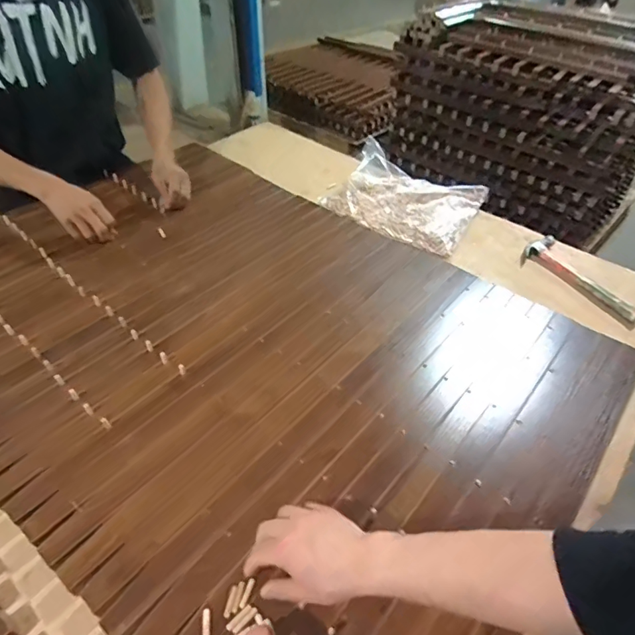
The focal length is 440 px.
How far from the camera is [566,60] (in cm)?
177.8

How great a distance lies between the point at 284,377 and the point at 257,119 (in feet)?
6.929

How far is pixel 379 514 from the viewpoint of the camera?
1.689ft

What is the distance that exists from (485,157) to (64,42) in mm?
1694

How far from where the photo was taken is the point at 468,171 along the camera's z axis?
7.237ft

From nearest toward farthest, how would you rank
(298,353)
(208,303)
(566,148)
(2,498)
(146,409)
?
1. (2,498)
2. (146,409)
3. (298,353)
4. (208,303)
5. (566,148)

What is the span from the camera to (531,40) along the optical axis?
73.53 inches

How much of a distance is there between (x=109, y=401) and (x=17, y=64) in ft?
2.320

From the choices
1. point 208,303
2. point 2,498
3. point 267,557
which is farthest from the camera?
point 208,303

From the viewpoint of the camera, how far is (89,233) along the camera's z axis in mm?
878

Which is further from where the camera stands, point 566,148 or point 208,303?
point 566,148

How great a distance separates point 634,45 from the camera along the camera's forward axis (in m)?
1.765

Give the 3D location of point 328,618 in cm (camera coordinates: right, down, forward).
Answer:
(1.2, 31.3, 44.2)

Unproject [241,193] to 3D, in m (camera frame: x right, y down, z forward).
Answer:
(-0.178, -0.289, 1.055)

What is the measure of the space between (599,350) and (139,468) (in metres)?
0.735

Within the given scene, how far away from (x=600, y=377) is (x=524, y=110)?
159.6cm

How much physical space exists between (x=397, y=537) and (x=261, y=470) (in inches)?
8.98

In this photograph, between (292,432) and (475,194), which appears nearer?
(292,432)

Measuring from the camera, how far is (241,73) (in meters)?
2.295

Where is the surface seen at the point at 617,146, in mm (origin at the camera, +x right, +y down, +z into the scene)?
(1239, -704, 1840)

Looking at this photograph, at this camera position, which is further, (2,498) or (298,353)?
(298,353)

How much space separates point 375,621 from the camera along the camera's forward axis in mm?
442

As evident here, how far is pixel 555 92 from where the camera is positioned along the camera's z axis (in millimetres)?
1809
